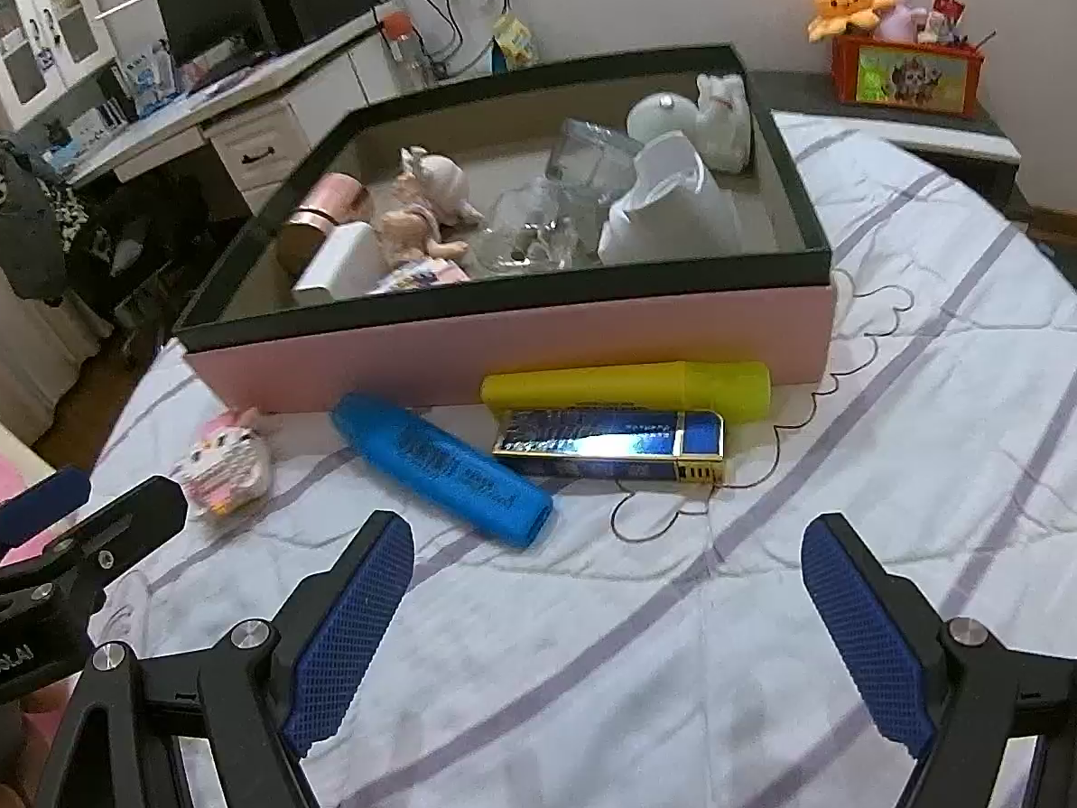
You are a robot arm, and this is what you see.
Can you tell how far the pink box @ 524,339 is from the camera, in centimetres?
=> 18.9
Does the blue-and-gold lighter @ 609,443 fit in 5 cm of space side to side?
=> Yes.
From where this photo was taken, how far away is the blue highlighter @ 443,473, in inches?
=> 7.3
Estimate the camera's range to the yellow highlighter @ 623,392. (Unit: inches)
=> 7.4
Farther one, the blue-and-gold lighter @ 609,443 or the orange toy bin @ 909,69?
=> orange toy bin
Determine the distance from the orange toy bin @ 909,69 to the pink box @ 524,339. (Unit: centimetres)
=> 114.3
